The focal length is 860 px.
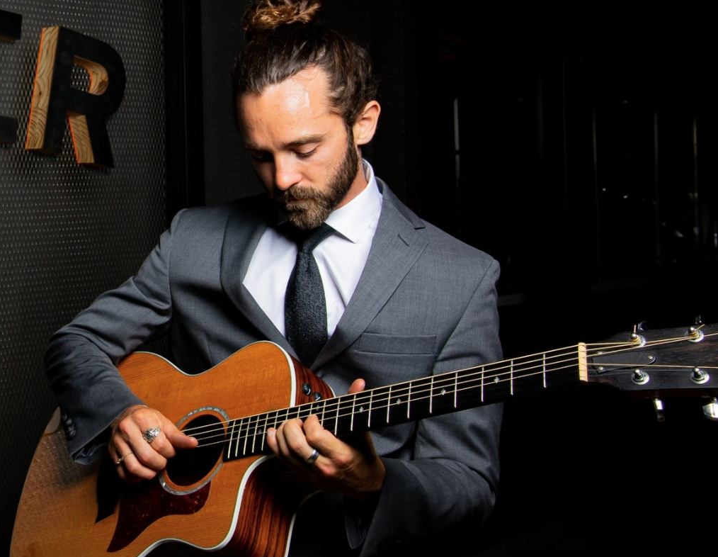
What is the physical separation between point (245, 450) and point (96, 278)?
138 cm

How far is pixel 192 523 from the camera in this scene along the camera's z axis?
139 cm

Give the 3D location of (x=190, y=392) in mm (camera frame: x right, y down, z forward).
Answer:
(-318, 215, 1612)

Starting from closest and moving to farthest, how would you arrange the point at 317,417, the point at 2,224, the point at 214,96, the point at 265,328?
the point at 317,417 → the point at 265,328 → the point at 2,224 → the point at 214,96

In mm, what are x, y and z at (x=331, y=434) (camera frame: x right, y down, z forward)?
(-41, 230, 1269)

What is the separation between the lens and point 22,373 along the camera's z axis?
7.97ft

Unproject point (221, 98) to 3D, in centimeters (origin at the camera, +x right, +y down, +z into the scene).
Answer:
(-46, -60, 285)

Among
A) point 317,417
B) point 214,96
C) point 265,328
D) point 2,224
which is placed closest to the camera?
point 317,417

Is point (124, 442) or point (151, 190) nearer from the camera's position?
point (124, 442)

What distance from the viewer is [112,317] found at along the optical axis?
69.6 inches

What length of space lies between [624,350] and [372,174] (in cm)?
78

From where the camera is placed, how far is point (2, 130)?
2307 mm

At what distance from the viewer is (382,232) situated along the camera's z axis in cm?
161

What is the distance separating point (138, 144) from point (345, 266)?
51.7 inches

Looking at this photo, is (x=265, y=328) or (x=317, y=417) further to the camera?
(x=265, y=328)

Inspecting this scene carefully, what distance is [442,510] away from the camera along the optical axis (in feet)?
4.65

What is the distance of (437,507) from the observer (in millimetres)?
1407

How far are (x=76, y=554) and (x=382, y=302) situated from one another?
72 cm

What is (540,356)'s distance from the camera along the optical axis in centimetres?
117

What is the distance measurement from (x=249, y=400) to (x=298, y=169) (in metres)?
0.43

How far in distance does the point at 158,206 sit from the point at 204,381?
1290mm

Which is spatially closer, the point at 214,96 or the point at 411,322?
the point at 411,322

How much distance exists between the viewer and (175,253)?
1797 mm
